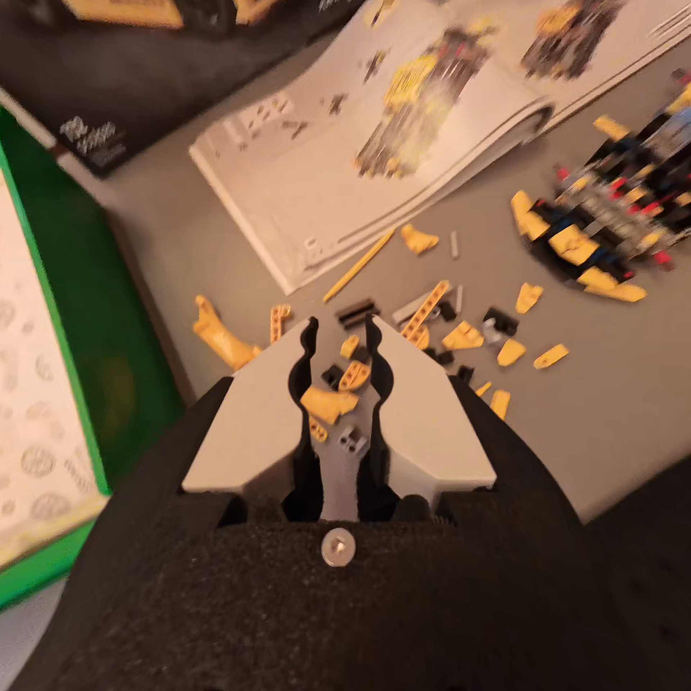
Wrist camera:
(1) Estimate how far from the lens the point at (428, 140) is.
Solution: Roughly 0.252 m.
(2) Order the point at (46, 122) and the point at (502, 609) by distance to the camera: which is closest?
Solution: Closer: the point at (502, 609)
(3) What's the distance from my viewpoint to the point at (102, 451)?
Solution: That's 0.119 m.
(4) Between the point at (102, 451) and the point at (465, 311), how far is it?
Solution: Around 0.235 m.
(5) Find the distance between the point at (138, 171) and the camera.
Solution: Somewhere near 0.282 m.
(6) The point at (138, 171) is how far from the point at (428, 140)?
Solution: My estimate is 0.275 m.
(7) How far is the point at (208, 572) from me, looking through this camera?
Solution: Looks like 0.047 m.
